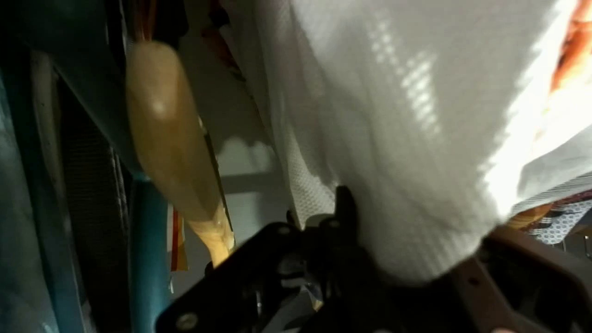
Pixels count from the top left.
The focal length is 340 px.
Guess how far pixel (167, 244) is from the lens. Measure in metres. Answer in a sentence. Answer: Pixel (167, 244) sits about 0.208 meters away.
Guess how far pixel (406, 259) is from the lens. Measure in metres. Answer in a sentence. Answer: Pixel (406, 259) sits about 0.103 meters away.
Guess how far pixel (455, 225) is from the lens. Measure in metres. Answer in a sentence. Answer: Pixel (455, 225) sits about 0.093 meters away.
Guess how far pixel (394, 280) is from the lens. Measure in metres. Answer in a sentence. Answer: Pixel (394, 280) sits about 0.099 meters away.
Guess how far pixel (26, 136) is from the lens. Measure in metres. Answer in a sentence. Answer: Pixel (26, 136) sits about 0.129 meters away.
